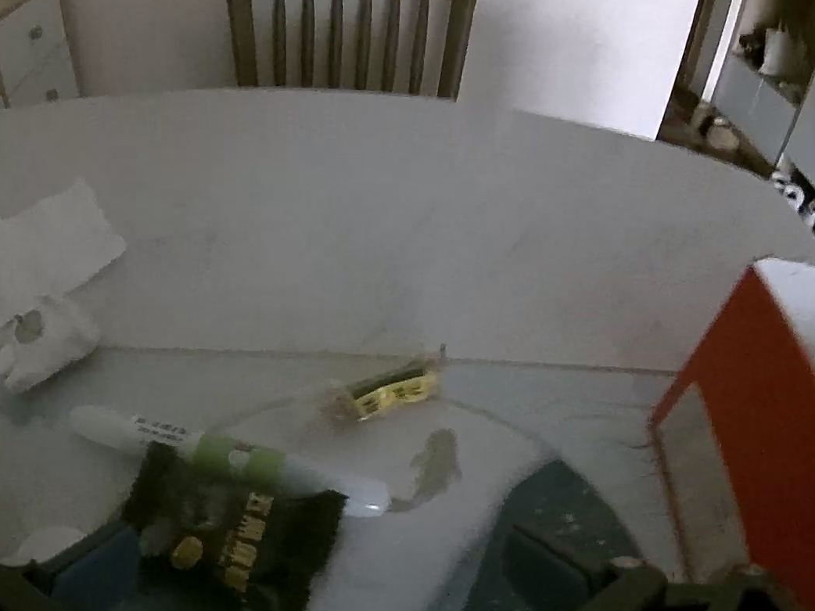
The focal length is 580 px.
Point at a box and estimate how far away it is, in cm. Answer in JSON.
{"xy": [803, 350], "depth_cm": 14.9}
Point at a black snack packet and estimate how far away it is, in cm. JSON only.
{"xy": [264, 544], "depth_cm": 20.1}
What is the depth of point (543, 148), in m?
0.417
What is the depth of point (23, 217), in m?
0.354
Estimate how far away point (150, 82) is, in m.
1.068
